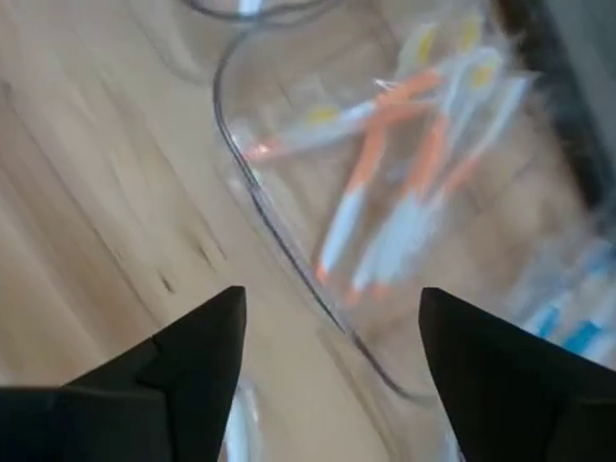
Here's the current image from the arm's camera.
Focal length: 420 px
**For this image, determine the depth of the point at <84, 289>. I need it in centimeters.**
around 22.5 cm

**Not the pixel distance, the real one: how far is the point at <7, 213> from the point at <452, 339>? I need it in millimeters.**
around 228 mm

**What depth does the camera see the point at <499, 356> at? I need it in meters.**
around 0.072 m

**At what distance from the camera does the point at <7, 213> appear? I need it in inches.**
around 8.4 in

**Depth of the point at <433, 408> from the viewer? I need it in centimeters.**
around 29.7 cm

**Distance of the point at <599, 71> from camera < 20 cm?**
no

